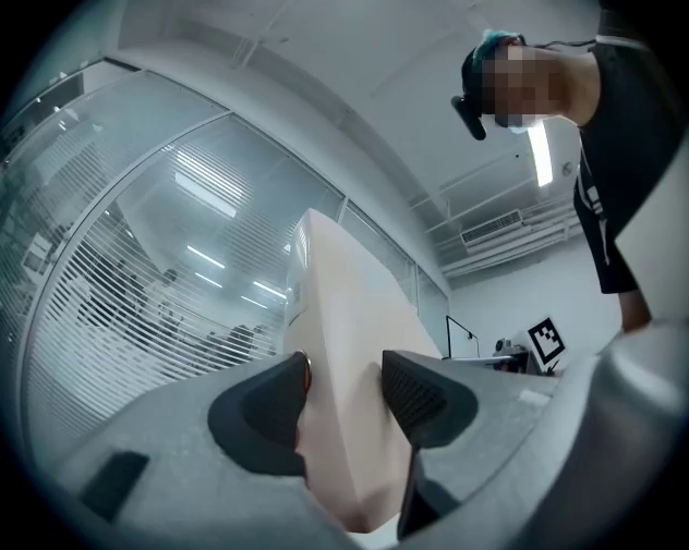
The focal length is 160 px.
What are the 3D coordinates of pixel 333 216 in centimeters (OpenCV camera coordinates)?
(-7.9, -40.3, 108.3)

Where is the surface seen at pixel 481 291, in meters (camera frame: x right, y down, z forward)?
(2.086, 0.259, 2.080)

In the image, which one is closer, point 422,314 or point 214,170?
point 214,170

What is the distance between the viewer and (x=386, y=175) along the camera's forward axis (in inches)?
77.78

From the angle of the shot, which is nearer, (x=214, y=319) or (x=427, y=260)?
(x=214, y=319)

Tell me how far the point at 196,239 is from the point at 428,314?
6.289ft

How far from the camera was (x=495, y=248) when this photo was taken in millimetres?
1728

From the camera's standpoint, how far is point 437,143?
1401 millimetres

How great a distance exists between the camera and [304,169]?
1025mm

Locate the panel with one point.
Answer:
(346, 315)

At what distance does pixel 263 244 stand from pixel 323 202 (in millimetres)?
549

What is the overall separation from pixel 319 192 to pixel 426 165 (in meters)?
1.516

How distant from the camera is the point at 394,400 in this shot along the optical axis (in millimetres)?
77

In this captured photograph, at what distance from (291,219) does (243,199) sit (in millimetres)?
268

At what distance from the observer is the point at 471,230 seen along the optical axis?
178.2 centimetres

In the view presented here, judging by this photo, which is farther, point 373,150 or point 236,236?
point 373,150

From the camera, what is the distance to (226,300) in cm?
55.0

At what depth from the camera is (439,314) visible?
1824 mm
